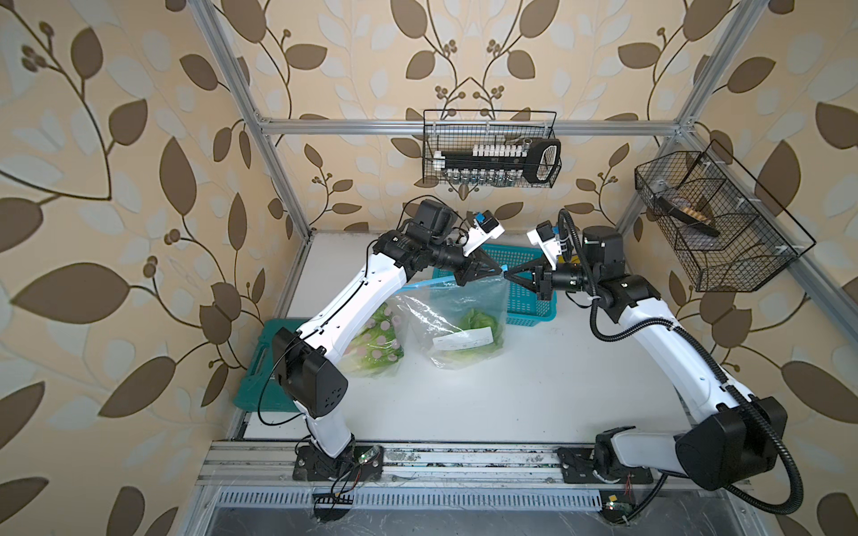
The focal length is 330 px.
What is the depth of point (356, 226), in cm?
125.0
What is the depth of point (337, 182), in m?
1.11
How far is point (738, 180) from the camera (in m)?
0.76
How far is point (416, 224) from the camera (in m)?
0.59
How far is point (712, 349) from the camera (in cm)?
84.2
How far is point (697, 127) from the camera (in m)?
0.89
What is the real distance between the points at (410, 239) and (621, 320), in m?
0.38
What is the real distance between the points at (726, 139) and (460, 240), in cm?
70.4
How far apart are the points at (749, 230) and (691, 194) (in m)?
0.20
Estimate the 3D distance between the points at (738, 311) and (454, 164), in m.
0.77
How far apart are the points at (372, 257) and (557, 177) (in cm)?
57.9
